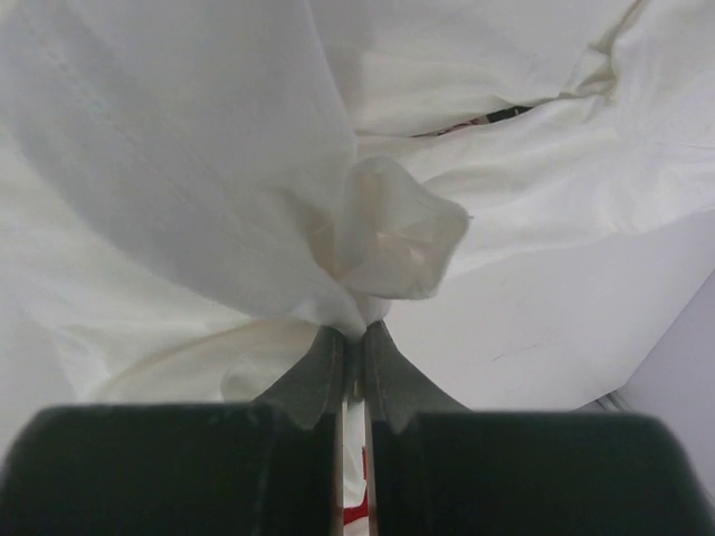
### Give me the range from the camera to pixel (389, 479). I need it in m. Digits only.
0.053

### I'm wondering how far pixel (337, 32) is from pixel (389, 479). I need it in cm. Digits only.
14.1

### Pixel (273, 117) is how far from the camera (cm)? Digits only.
14.7

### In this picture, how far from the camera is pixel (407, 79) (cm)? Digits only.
16.8

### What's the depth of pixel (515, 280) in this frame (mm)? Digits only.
323

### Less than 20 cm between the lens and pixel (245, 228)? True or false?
true

